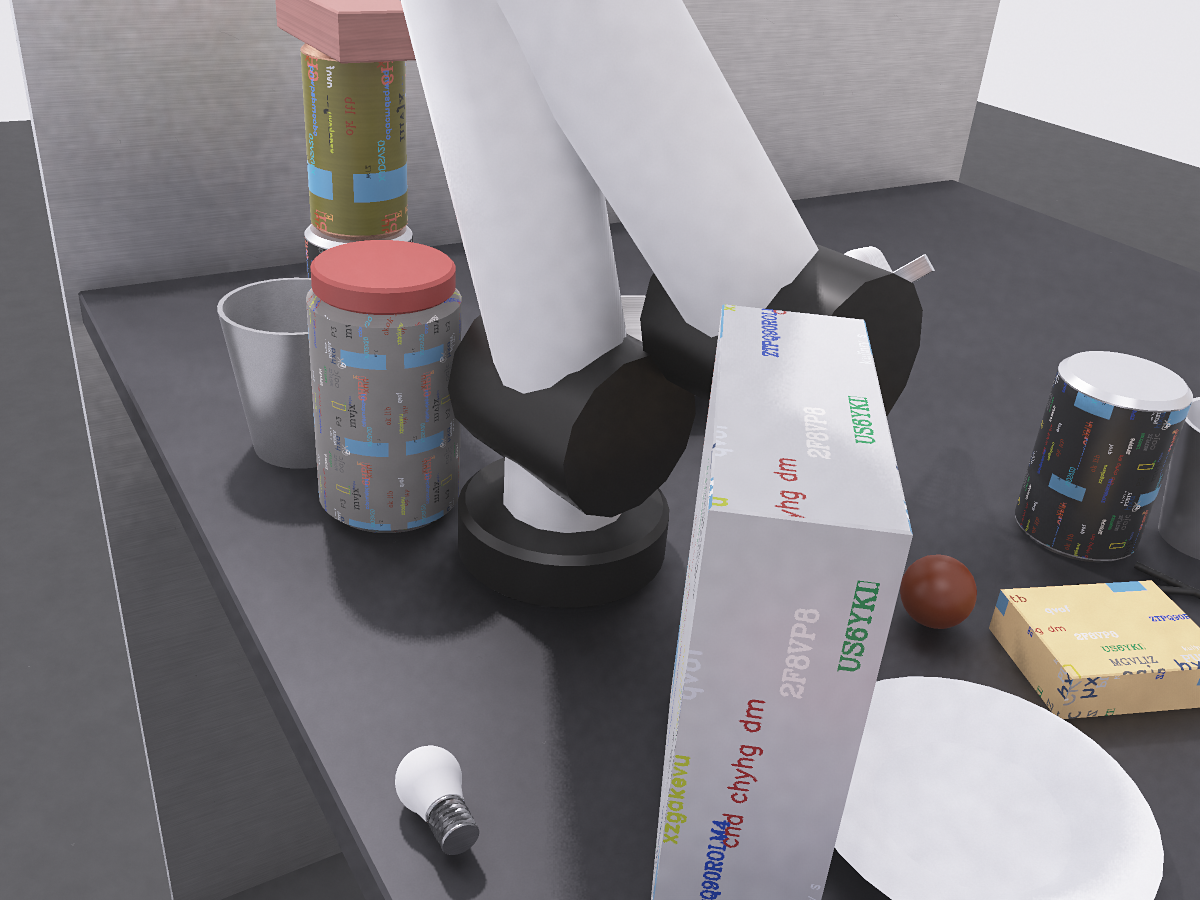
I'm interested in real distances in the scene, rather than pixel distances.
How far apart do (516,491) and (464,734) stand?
0.461 ft

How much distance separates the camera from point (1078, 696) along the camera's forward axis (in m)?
0.543

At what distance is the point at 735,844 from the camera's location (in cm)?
37.5

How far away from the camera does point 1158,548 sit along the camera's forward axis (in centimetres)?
69.3

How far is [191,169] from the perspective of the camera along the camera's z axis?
3.027 ft

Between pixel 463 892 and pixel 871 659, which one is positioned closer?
pixel 871 659

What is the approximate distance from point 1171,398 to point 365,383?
44.6 cm

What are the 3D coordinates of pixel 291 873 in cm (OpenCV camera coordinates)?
(-37.7, 51.8, 136.3)

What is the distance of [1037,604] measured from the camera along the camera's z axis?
1.920ft

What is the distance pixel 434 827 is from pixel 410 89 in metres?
0.725

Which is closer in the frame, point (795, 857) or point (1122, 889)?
point (795, 857)

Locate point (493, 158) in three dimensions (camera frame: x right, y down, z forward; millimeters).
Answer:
(-45, -123, 472)

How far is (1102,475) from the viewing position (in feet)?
2.106

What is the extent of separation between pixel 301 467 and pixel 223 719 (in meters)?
0.612

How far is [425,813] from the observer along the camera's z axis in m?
0.452

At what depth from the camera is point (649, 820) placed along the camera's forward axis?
477 millimetres
